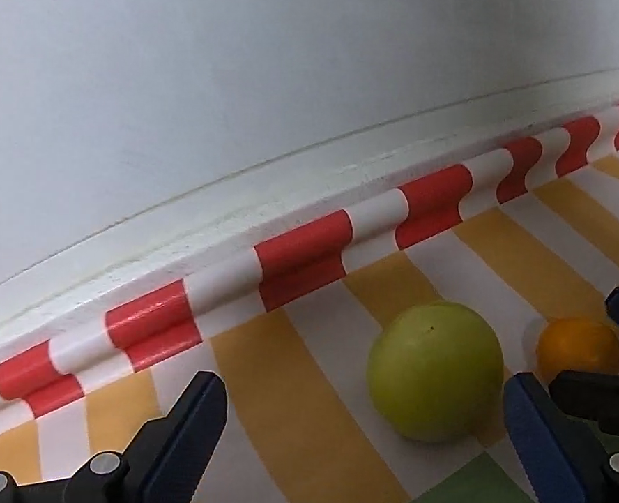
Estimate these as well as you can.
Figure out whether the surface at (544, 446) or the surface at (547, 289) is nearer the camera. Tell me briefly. That would be the surface at (544, 446).
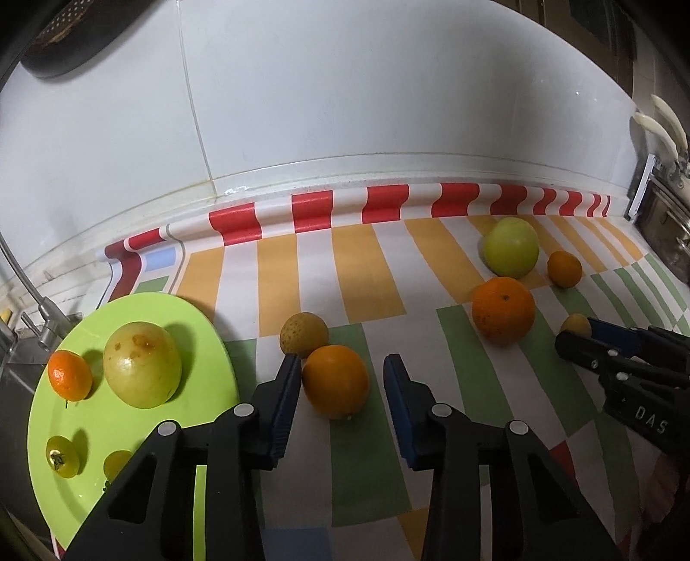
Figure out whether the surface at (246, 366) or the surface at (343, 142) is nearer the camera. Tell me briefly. That would be the surface at (246, 366).
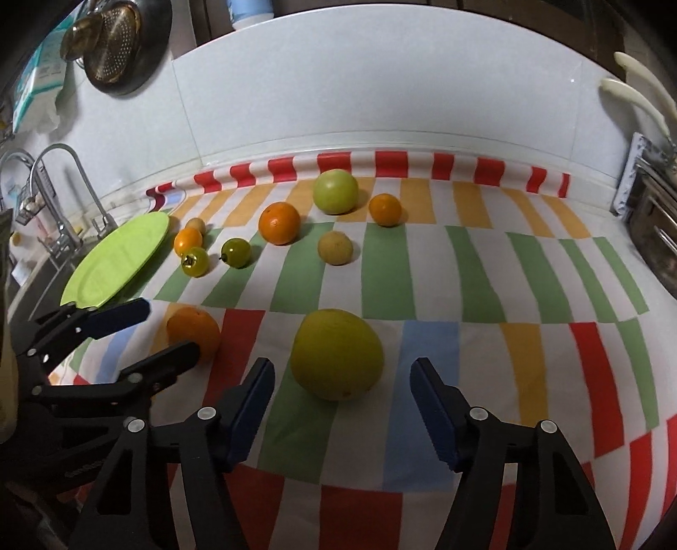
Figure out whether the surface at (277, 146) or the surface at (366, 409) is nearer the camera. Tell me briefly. That would be the surface at (366, 409).
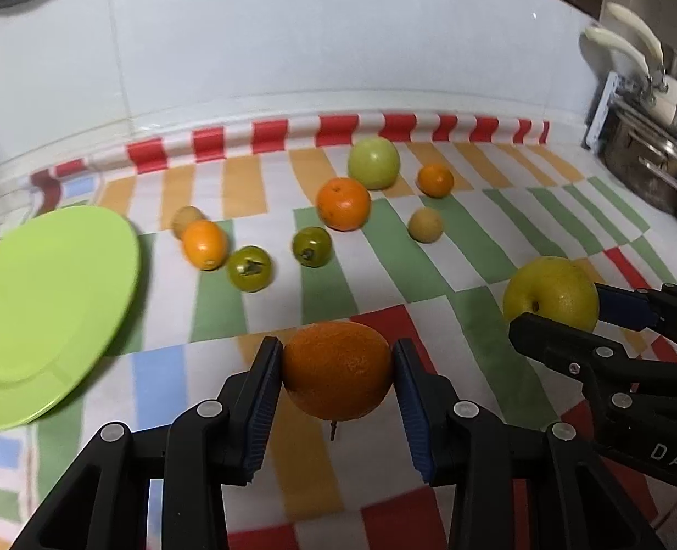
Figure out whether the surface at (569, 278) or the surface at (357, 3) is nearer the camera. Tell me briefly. That would be the surface at (569, 278).
